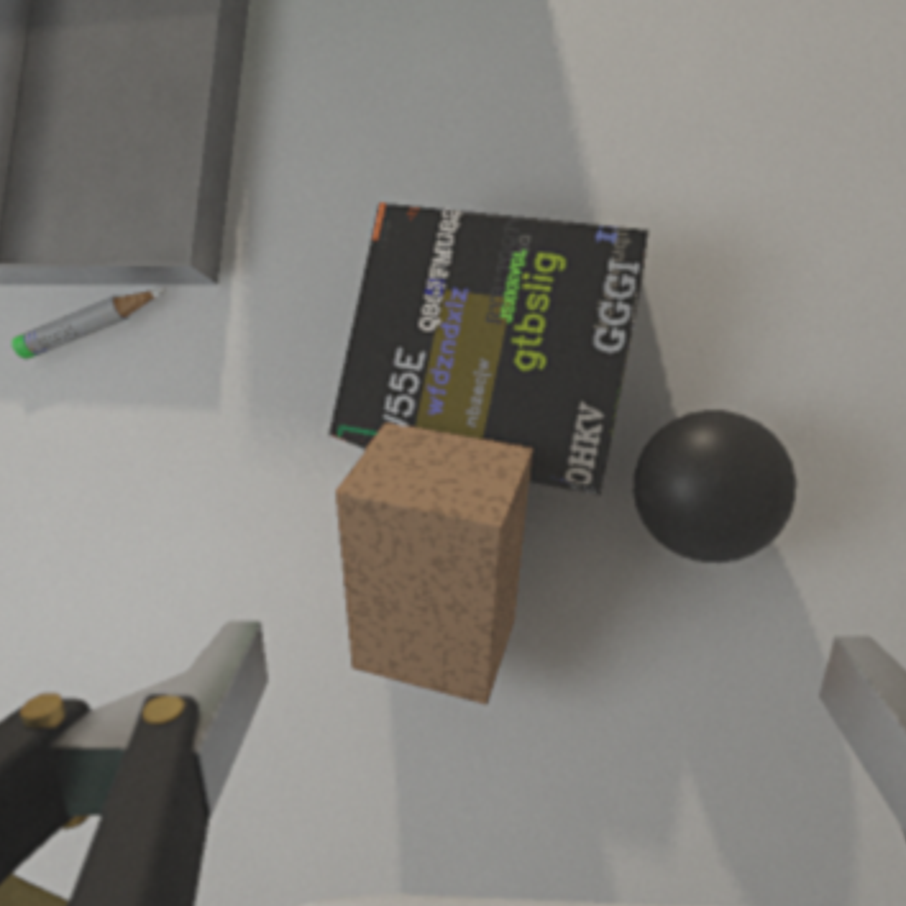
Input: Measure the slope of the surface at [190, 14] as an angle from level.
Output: 0°
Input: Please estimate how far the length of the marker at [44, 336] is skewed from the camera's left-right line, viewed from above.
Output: 17°
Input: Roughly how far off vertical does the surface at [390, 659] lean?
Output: 50°
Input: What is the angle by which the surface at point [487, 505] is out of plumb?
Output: 40°
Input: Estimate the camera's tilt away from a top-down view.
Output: 15°
